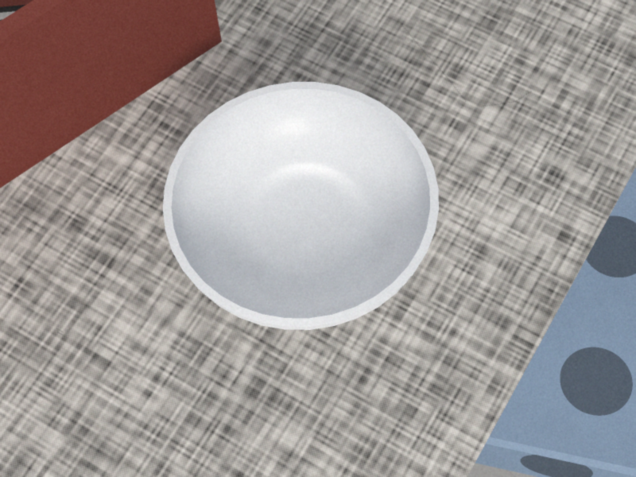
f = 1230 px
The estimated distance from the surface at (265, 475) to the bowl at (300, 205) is 101 mm.
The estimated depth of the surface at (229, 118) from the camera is 449 mm.
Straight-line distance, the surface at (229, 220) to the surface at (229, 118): 37 mm.
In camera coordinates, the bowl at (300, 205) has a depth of 454 mm.
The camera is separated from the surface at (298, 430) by 421 mm.
